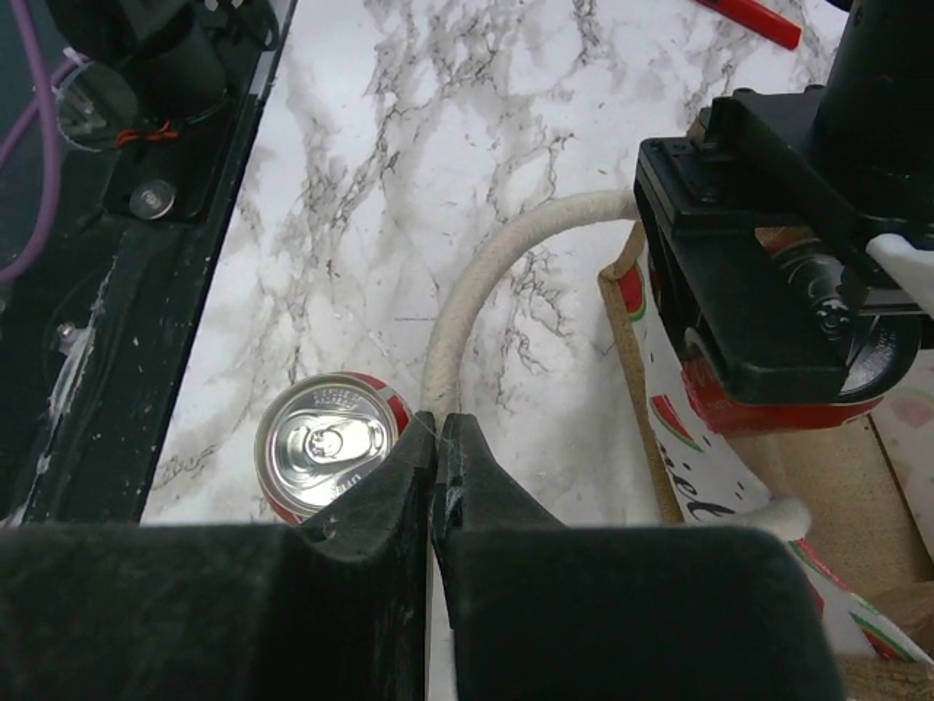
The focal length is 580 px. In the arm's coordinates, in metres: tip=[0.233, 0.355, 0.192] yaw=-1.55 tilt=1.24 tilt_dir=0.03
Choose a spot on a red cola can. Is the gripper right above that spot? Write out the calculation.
Red cola can: pixel (336, 424)
Going straight down, the gripper lands at: (461, 500)
Offset right in the image ≈ -0.044 m
Offset up in the image ≈ 0.015 m
Image right, in the arm's axes = (cos(yaw), sin(yaw)) = (cos(-1.55), sin(-1.55)) = (0.021, -1.000)
Image up, in the arm's axes = (-sin(yaw), cos(yaw)) = (1.000, 0.021)
Move = offset right * image right + offset up * image up = -0.044 * (0.021, -1.000) + 0.015 * (1.000, 0.021) = (0.014, 0.044) m
Goal = tip + move = (0.233, 0.355) + (0.014, 0.044) = (0.247, 0.399) m
Distance to move = sqrt(0.014^2 + 0.044^2) = 0.046 m
Lined up (within 0.02 m)? 0.046 >= 0.02, so no
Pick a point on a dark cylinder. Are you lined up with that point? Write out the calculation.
Dark cylinder: pixel (877, 105)
Going straight down, the gripper lands at: (461, 500)
Offset right in the image ≈ 0.093 m
Offset up in the image ≈ 0.052 m
Image right, in the arm's axes = (cos(yaw), sin(yaw)) = (cos(-1.55), sin(-1.55)) = (0.021, -1.000)
Image up, in the arm's axes = (-sin(yaw), cos(yaw)) = (1.000, 0.021)
Move = offset right * image right + offset up * image up = 0.093 * (0.021, -1.000) + 0.052 * (1.000, 0.021) = (0.054, -0.092) m
Goal = tip + move = (0.233, 0.355) + (0.054, -0.092) = (0.287, 0.263) m
Distance to move = sqrt(0.054^2 + (-0.092)^2) = 0.107 m
Lined up (within 0.02 m)? 0.107 >= 0.02, so no
